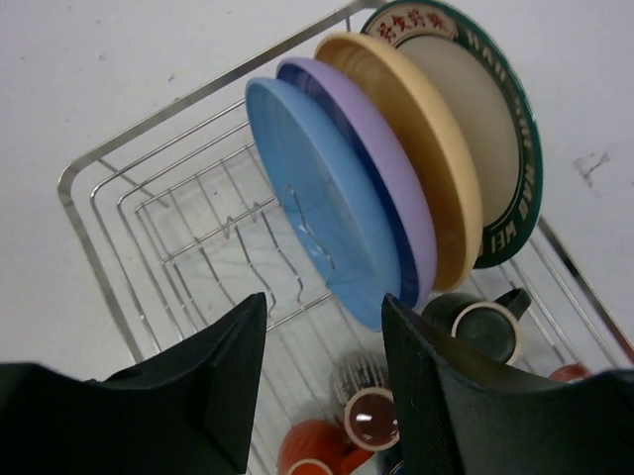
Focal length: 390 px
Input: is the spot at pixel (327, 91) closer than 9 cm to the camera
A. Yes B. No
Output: B. No
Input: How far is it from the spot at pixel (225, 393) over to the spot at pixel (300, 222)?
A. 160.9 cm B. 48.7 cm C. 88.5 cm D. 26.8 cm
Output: D. 26.8 cm
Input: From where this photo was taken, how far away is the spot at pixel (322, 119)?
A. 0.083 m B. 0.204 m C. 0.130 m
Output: B. 0.204 m
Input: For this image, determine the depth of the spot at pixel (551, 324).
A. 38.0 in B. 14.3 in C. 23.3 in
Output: B. 14.3 in
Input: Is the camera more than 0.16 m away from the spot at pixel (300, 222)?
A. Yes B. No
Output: A. Yes
